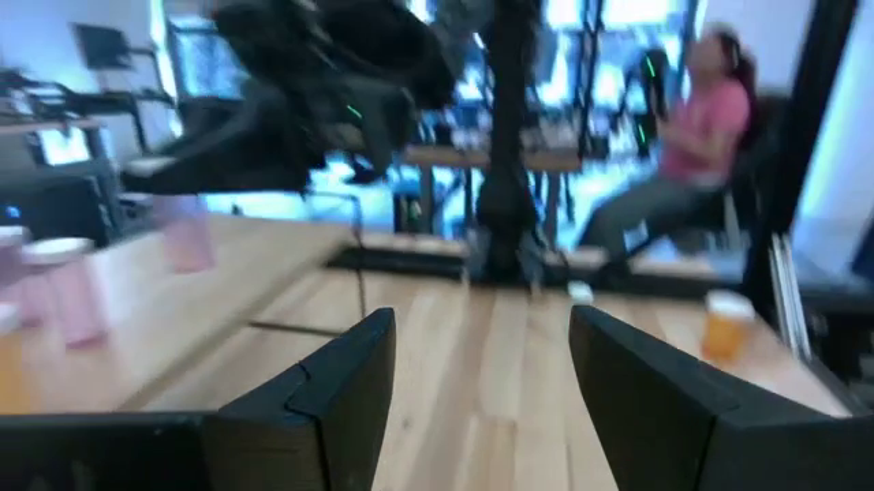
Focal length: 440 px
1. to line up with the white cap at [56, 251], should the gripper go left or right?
Left.
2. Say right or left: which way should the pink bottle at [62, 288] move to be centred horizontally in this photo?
Right.
